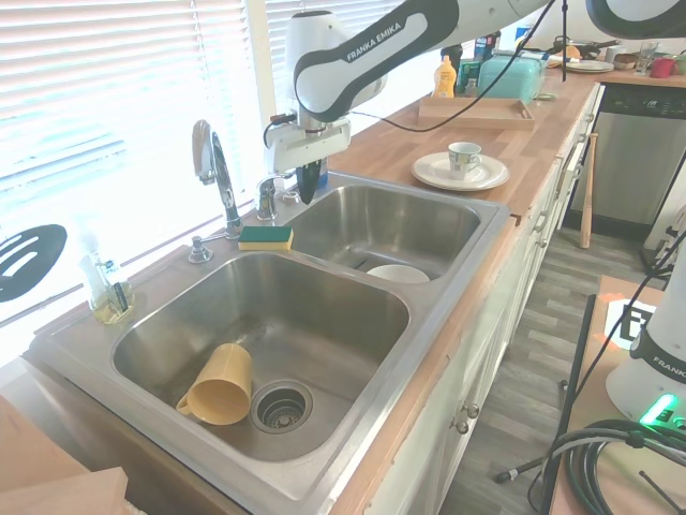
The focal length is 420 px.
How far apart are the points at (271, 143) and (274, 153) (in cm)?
1.9
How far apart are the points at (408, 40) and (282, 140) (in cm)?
28.9
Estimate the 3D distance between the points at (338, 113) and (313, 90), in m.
0.047
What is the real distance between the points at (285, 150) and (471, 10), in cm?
37.3
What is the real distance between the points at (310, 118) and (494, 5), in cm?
34.0
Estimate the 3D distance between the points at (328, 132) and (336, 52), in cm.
24.6
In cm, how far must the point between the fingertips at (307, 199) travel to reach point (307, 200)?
1.6
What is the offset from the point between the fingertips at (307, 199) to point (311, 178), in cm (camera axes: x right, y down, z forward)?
1.2, -3.6, -3.6
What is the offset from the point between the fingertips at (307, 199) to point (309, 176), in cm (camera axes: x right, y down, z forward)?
0.8, -3.9, -4.5
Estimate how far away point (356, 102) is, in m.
0.642
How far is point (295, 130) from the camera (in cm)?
75.2
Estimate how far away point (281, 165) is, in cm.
76.8
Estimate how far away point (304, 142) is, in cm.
78.5
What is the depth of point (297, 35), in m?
0.670
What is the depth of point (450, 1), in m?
0.502
